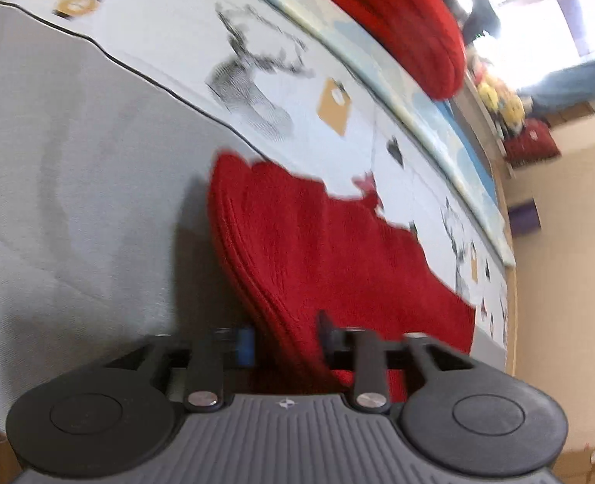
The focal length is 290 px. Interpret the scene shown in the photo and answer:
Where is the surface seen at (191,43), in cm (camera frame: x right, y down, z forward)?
(-12.0, -22.9, 25.5)

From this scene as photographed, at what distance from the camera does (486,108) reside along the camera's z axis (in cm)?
111.7

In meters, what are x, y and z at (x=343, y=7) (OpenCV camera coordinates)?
(0.124, -0.605, 0.548)

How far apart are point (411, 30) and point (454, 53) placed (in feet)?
0.432

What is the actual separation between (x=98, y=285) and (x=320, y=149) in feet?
0.968

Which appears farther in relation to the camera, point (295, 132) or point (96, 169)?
point (295, 132)

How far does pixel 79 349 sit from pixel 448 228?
691mm

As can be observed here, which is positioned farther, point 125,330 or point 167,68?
point 167,68

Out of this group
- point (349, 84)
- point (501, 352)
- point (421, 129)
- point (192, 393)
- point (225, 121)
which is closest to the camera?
point (192, 393)

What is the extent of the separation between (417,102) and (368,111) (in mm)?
315

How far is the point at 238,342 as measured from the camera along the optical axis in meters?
0.096

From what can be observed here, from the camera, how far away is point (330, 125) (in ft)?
1.261

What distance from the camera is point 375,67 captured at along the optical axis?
0.554 metres

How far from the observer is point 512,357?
0.847 meters

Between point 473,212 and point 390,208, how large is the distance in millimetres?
553

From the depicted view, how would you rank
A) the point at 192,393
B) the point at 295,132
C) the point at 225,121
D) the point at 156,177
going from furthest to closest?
the point at 295,132 > the point at 225,121 > the point at 156,177 > the point at 192,393

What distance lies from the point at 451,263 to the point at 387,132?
315mm

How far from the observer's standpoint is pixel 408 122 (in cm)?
57.7

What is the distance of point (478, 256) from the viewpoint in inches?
29.35

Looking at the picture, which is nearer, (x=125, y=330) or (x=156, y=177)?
(x=125, y=330)

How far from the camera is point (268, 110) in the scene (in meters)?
0.309

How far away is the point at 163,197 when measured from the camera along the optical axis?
21.0cm

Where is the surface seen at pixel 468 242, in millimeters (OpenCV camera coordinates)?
(481, -2, 703)
